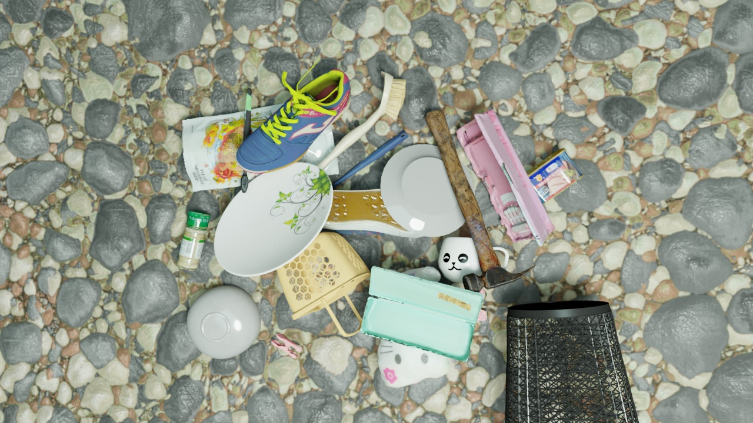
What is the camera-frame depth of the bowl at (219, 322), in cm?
98.7
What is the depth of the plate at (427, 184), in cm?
94.6
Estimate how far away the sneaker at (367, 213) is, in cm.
96.4
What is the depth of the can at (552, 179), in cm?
94.9
